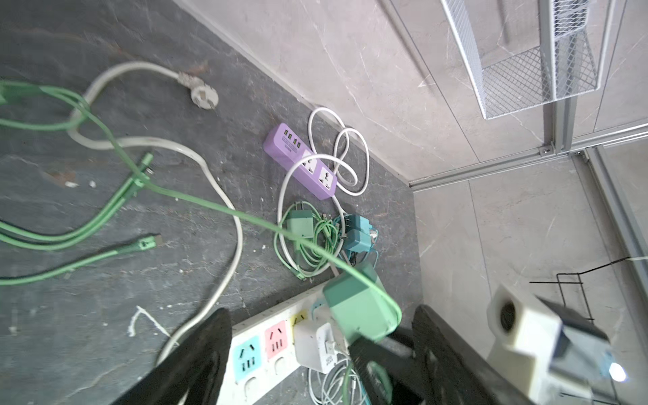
- the point at (x=561, y=386)/the point at (x=131, y=193) farther from lens: the point at (x=131, y=193)
- lens-to-point at (x=512, y=130) distance: 23.7 inches
- the point at (x=257, y=115) or the point at (x=157, y=218) farther away: the point at (x=257, y=115)
- nearer to lens (the point at (x=258, y=25) / the point at (x=117, y=82)): the point at (x=117, y=82)
